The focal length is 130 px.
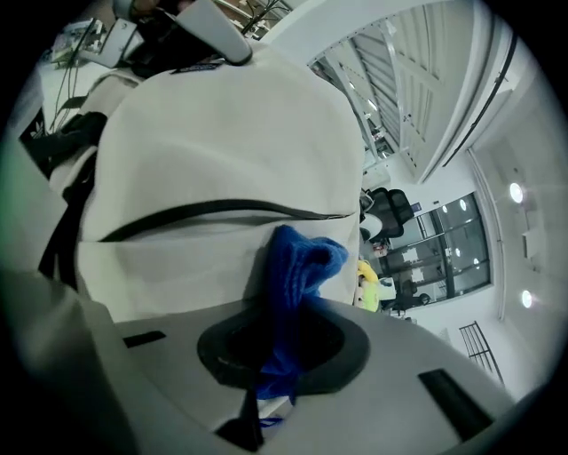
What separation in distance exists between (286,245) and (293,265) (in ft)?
0.048

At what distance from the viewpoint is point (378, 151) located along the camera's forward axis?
158.4cm

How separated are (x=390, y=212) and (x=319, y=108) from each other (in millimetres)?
1324

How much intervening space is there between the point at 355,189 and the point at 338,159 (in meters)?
0.045

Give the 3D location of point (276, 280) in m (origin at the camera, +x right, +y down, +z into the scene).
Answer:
(-0.008, 0.037, 0.089)

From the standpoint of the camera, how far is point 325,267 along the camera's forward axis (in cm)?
9.6

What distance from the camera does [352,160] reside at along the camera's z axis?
140 mm

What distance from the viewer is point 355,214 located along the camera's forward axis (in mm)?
156

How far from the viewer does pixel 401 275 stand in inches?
158.15

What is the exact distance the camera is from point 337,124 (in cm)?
11.9

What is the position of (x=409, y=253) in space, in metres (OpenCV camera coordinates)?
(4.520, 0.964, 3.883)

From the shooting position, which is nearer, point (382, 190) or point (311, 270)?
point (311, 270)

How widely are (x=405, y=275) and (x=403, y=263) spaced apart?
46.1 cm

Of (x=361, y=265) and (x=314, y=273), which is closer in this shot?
(x=314, y=273)

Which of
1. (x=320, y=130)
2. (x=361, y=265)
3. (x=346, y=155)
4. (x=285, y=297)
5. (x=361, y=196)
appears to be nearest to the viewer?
(x=285, y=297)

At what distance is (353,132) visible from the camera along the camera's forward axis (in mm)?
134

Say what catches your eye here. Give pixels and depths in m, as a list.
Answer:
- blue cloth (297, 262): 0.093 m

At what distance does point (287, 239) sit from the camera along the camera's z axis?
0.097 meters
